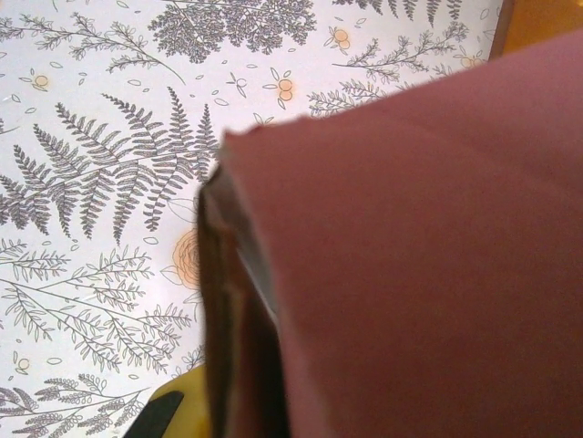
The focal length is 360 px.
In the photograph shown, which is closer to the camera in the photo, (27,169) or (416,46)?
(27,169)

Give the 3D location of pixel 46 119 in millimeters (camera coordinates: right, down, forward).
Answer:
(-163, -66, 231)

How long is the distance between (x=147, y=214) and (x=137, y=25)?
0.448 feet

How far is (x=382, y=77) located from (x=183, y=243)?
0.192 metres

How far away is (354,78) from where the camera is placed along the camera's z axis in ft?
0.880

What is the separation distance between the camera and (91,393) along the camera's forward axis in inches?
8.39

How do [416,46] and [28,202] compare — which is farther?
[416,46]

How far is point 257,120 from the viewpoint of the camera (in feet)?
0.827

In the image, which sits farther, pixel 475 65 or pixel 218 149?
pixel 475 65

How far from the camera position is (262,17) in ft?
0.866

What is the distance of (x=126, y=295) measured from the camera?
22.4 cm

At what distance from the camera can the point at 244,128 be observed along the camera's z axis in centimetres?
25.0

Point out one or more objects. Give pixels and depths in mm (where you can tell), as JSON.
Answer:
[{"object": "fern-patterned tablecloth", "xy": [100, 183], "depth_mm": 231}, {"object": "pink paper box", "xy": [418, 265]}]

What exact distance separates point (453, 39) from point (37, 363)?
0.374 meters

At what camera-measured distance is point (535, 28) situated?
0.912 feet

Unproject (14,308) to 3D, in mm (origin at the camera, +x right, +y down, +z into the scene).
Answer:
(-170, 54, 213)

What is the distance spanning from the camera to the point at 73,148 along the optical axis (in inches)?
9.11

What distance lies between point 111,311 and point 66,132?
121 millimetres
